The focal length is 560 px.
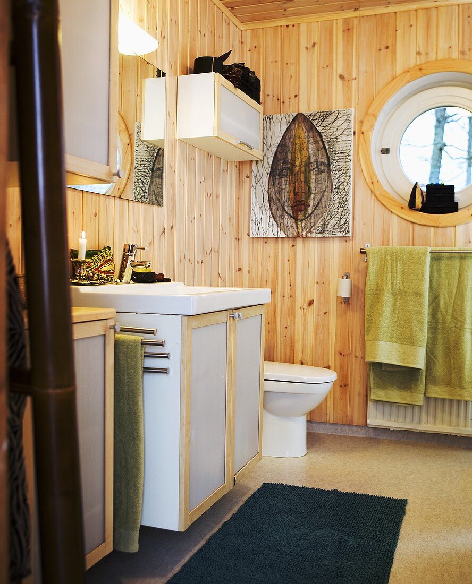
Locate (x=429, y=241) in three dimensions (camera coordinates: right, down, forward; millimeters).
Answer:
(1077, -283, 3133)

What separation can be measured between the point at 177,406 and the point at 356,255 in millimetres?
1901

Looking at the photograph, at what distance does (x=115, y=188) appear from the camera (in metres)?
2.23

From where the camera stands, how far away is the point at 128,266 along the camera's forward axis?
2.26m

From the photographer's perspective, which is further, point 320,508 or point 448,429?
point 448,429

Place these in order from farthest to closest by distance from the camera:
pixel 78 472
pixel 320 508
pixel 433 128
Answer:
pixel 433 128 > pixel 320 508 > pixel 78 472

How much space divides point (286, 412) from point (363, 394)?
2.13 ft

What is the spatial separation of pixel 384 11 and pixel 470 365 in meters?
2.01

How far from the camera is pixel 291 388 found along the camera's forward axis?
2.78 m

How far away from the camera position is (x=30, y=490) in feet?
4.06

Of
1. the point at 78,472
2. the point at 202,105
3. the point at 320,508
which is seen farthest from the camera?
the point at 202,105

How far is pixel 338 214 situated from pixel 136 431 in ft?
6.68

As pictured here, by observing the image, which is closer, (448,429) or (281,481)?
(281,481)

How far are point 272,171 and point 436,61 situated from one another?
3.53ft

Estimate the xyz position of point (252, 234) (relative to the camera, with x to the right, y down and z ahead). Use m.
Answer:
(0.10, -0.35, 3.48)

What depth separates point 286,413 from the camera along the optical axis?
287 centimetres

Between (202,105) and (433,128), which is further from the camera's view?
(433,128)

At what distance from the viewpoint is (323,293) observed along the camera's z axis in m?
3.36

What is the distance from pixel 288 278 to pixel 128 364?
1905mm

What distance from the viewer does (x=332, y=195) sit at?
3.29 m

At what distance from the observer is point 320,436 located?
3295mm

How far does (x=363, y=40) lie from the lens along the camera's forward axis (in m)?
3.23

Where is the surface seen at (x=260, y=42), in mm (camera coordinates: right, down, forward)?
(148, -1524, 3434)
